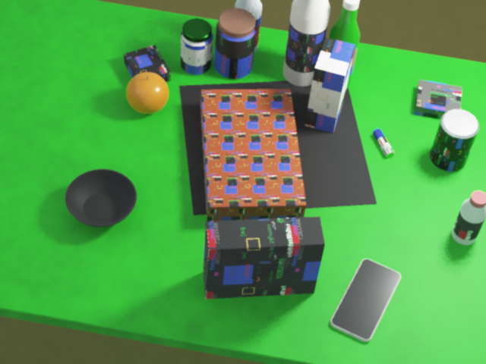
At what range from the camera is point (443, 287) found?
1824 millimetres

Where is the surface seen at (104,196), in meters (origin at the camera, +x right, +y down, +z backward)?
(-0.260, 0.028, -1.895)

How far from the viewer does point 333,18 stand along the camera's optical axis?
360.7 cm

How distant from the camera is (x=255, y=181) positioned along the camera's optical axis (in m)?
1.881

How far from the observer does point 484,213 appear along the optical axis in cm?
181.9

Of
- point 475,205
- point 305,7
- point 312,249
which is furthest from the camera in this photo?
point 305,7

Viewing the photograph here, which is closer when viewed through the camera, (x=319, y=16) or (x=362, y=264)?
(x=362, y=264)

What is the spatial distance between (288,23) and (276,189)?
180.1 centimetres

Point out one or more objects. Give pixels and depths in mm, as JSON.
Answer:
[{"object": "box", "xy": [250, 155], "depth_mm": 1919}, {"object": "phone", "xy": [365, 300], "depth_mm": 1786}]

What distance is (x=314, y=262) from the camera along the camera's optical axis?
171.4 cm

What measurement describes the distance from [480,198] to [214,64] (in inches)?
25.05

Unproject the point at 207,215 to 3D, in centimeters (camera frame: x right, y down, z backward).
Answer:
(-6.5, 6.2, -186.0)

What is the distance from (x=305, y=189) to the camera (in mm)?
1939

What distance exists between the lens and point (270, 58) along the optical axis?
2.150 m

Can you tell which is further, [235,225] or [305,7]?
[305,7]

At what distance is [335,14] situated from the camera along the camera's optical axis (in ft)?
11.876

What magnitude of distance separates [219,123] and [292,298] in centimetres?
39.0

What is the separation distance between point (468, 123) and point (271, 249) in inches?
20.07
